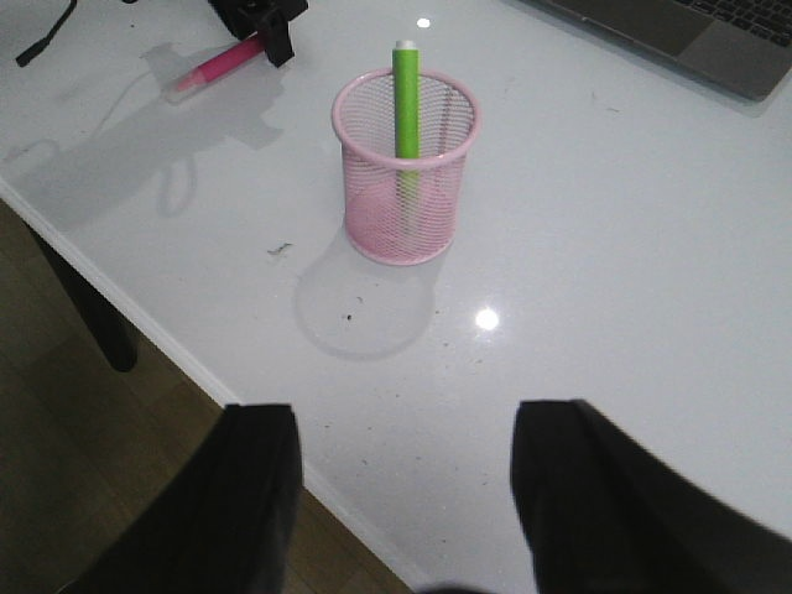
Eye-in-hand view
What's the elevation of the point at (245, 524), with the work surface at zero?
roughly 25.1 centimetres

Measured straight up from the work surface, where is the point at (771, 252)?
roughly 0.0 centimetres

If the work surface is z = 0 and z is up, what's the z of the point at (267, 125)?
roughly 0.0 centimetres

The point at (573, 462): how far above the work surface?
roughly 24.3 centimetres

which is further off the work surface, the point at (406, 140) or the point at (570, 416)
the point at (570, 416)

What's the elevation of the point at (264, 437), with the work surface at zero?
roughly 23.8 centimetres

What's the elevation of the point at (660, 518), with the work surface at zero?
roughly 25.6 centimetres

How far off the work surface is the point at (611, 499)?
roughly 24.8 centimetres

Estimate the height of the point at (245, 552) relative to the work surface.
roughly 25.4 centimetres

